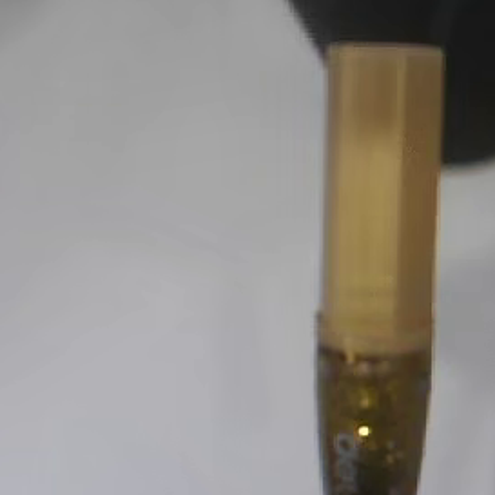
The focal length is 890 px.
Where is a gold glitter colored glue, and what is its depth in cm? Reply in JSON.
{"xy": [387, 89], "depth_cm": 9.1}
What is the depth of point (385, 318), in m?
0.097
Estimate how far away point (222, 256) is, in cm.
28.2
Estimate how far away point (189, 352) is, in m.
0.282
